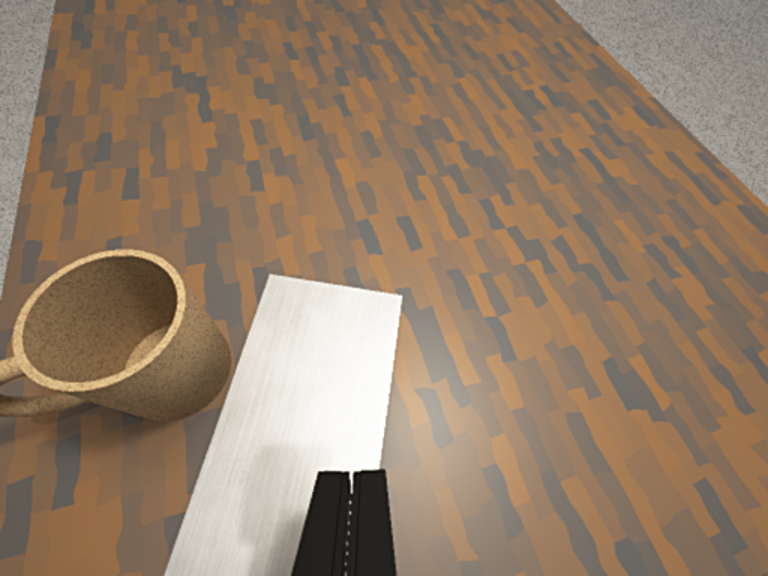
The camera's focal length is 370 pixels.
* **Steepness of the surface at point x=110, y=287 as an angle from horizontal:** 89°
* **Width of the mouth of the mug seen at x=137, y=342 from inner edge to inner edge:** 6.3 cm
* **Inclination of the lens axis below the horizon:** 60°
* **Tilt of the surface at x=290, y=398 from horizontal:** 0°
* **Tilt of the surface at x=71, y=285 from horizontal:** 90°
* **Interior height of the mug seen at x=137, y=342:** 7.8 cm
